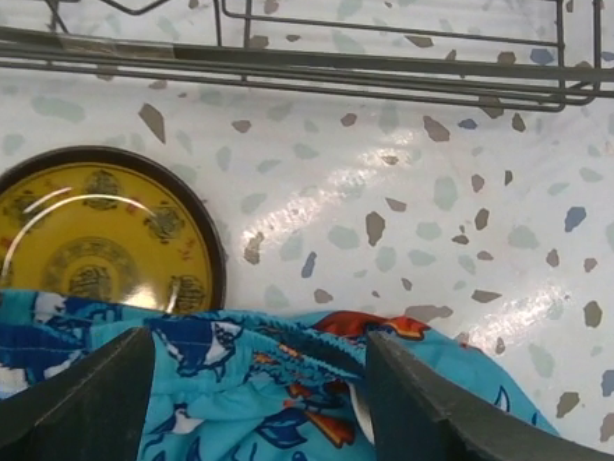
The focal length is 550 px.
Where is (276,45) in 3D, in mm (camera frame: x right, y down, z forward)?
(-19, -115, 343)

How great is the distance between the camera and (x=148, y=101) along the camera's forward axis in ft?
1.076

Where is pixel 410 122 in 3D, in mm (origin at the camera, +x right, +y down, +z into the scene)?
(65, -67, 345)

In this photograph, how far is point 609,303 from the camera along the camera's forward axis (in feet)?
1.126

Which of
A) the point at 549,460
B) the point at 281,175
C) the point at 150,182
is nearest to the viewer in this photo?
the point at 549,460

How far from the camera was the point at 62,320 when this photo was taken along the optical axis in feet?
0.941

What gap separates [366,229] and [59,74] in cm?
20.7

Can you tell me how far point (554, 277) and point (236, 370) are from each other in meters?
0.207

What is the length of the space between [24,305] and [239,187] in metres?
0.134

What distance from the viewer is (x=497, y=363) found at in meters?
0.315

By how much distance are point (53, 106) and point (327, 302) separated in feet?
0.657

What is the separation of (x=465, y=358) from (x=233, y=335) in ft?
0.433

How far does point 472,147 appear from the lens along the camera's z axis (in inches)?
13.69

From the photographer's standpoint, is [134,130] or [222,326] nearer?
[222,326]

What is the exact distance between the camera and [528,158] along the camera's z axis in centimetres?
35.1

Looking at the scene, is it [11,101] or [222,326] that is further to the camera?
[11,101]

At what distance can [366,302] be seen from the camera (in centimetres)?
32.5

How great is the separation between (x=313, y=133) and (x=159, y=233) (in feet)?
0.363

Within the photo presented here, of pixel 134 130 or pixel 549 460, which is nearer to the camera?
pixel 549 460

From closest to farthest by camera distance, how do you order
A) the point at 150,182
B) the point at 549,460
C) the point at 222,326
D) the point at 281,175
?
the point at 549,460 < the point at 222,326 < the point at 150,182 < the point at 281,175

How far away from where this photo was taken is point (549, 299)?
33.9 centimetres

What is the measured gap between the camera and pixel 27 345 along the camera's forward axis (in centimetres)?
23.6

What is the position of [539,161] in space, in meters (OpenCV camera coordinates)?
(0.148, -0.044, 0.352)
